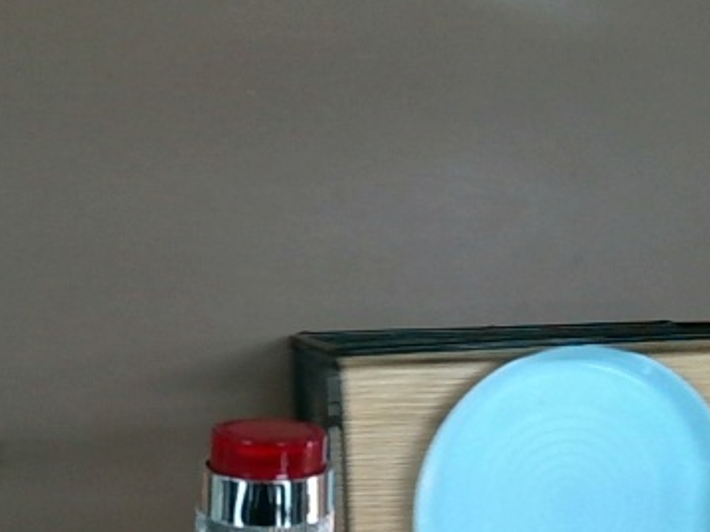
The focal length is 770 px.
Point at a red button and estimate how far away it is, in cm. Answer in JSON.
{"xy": [258, 449], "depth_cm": 15.0}
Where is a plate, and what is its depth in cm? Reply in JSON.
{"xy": [578, 493], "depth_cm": 43.0}
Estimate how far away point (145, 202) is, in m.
0.559
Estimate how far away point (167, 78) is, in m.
0.556
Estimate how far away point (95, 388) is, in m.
0.562
